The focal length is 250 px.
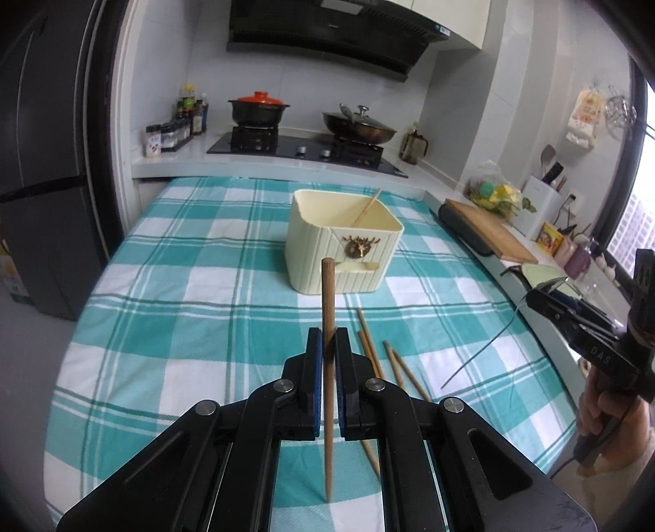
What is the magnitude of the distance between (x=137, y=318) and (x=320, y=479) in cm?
30.7

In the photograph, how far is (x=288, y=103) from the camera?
3.390 feet

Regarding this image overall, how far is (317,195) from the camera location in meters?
0.416

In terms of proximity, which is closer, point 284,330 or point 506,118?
point 284,330

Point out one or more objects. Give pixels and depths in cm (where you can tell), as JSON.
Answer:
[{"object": "table", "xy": [172, 286], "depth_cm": 33.8}, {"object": "chopstick", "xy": [328, 294]}]

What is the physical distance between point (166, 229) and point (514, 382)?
72.2cm

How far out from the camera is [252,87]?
93.7 cm

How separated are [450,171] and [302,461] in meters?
1.169

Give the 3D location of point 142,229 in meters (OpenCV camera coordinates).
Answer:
(-0.385, -0.087, 0.426)

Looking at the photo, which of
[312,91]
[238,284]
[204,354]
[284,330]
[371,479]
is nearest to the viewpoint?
[371,479]

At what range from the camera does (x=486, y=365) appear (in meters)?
0.339

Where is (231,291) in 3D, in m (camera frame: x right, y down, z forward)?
(-0.142, 0.030, 0.363)

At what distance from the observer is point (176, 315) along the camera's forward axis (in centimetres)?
30.3

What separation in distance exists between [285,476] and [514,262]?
2.206 feet

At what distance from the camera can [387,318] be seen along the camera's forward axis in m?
0.388

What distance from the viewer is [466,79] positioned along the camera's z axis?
0.766 metres

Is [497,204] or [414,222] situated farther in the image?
[497,204]

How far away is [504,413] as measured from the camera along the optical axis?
267 millimetres
